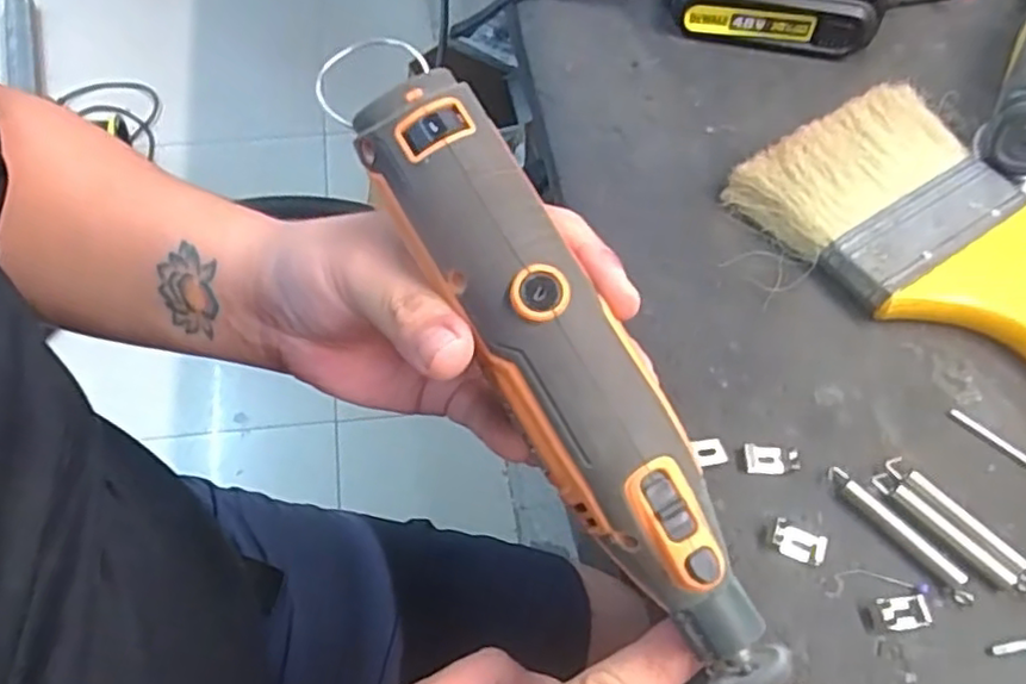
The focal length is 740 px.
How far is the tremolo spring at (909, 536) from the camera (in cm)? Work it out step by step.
Endpoints: (829, 471), (972, 598)
True span ≈ 7.2 cm
Span in pixels = √((972 - 829)² + (598 - 471)²) = 191 px
Depth = focal length · true span / span in pixels = 740 · 7.2 / 191 = 27.9 cm
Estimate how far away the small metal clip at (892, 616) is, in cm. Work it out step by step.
Endpoints: (861, 620), (931, 611)
True span ≈ 2.5 cm
Span in pixels = √((931 - 861)² + (620 - 611)²) = 71 px
Depth = focal length · true span / span in pixels = 740 · 2.5 / 71 = 26.1 cm
